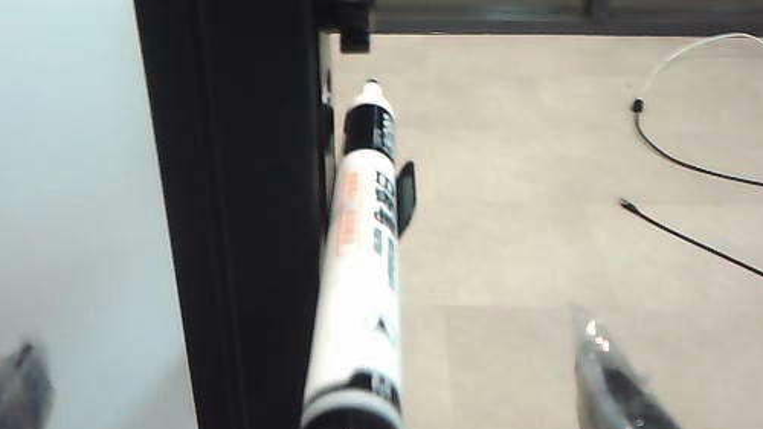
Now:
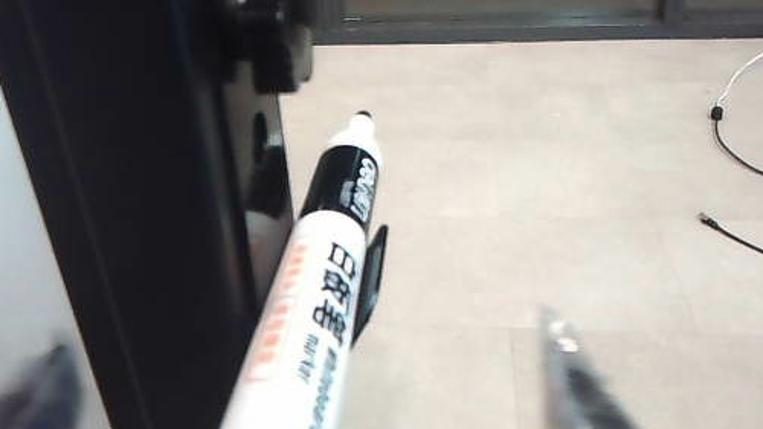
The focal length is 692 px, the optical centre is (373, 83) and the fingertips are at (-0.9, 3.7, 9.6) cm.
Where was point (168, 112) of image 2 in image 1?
[288, 62]
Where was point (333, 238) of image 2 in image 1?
[376, 168]
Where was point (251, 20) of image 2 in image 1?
out of view
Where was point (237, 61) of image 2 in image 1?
[319, 30]
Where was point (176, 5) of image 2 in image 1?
out of view
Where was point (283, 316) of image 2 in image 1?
[353, 216]
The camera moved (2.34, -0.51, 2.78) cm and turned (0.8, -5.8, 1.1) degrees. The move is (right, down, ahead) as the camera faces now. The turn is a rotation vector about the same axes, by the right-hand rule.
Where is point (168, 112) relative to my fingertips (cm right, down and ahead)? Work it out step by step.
In image 1: (288, 62)
Lens distortion: small
Without the rotation = (288, 62) rotated by (-0.8, 5.8, -1.1) degrees = (358, 73)
Shift in x = 358 - 168 = 190 px
Pixels from centre = 358 - 373 = -15 px
Depth = (focal length * move right - pixels from centre * move ahead) / shift = (692 * 2.34 - (-15) * 2.78) / 190 = (1619.28 - (-41.7)) / 190 = 1660.98 / 190 = 8.7 cm
Right of the camera = (x - centre x) * depth / focal length = (168 - 373) * 8.7 / 692 = -2.6 cm
Down from the camera = (y - centre y) * depth / focal length = (112 - 83) * 8.7 / 692 = 0.4 cm
From the fingertips = (right, down, depth) - fingertips = (-2.6, 0.4, 8.7) - (-0.9, 3.7, 9.6) = (-1.7, -3.3, -0.9) cm
Would the fingertips close on that exact spot? no
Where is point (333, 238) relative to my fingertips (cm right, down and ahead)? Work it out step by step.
In image 1: (376, 168)
Lens distortion: small
Without the rotation = (376, 168) rotated by (-0.8, 5.8, -1.1) degrees = (448, 178)
Shift in x = 448 - 333 = 115 px
Pixels from centre = 448 - 373 = 75 px
Depth = (focal length * move right - pixels from centre * move ahead) / shift = (692 * 2.34 - 75 * 2.78) / 115 = (1619.28 - 208.5) / 115 = 1410.78 / 115 = 12.3 cm
Right of the camera = (x - centre x) * depth / focal length = (333 - 373) * 12.3 / 692 = -0.7 cm
Down from the camera = (y - centre y) * depth / focal length = (238 - 83) * 12.3 / 692 = 2.8 cm
From the fingertips = (right, down, depth) - fingertips = (-0.7, 2.8, 12.3) - (-0.9, 3.7, 9.6) = (0.2, -0.9, 2.7) cm
Would the fingertips close on that exact spot? no
